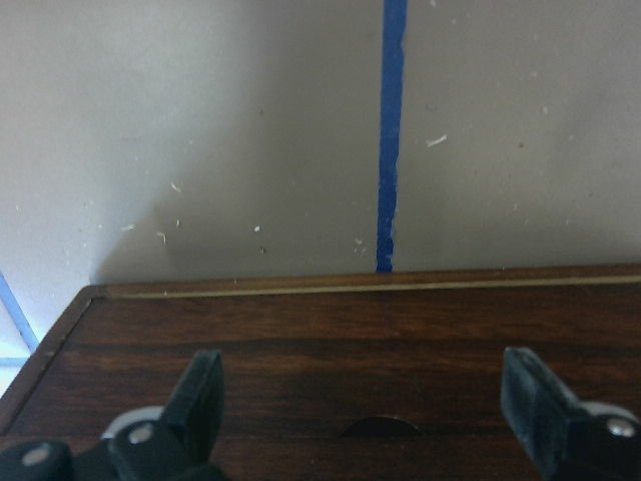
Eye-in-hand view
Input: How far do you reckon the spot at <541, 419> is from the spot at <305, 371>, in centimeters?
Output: 12.3 cm
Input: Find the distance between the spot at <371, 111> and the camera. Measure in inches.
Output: 8.7 in
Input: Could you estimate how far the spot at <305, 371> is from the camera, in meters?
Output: 0.219 m
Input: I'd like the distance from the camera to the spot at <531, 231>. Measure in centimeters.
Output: 25.6 cm
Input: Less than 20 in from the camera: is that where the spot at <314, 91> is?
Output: yes
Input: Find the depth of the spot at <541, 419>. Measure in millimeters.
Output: 115 mm
